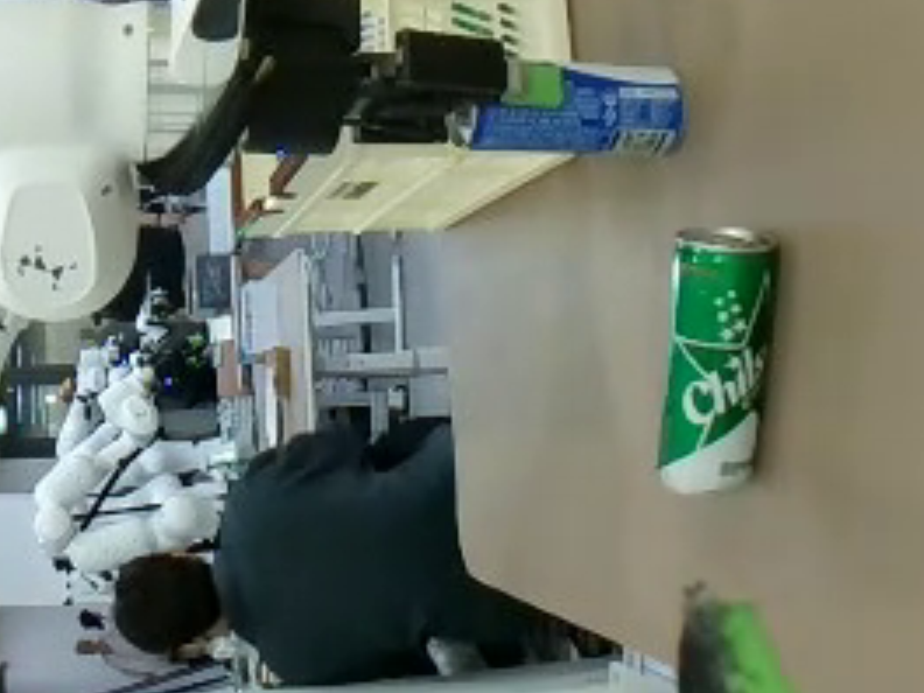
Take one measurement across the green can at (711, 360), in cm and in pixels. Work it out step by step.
Physical span ≈ 4.9 cm
Edges: (670, 357), (764, 365)
Span in the image = √((764 - 670)² + (365 - 357)²) = 94 px
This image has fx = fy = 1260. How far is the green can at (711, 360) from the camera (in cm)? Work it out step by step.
Distance from the camera = focal length × physical span / span in the image = 1260 × 4.9 / 94 = 65.7 cm
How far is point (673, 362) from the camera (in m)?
0.64
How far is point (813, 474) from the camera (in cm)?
59.5
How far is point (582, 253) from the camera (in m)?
0.89
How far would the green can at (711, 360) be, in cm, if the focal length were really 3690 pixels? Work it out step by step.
Distance from the camera = focal length × physical span / span in the image = 3690 × 4.9 / 94 = 192.4 cm
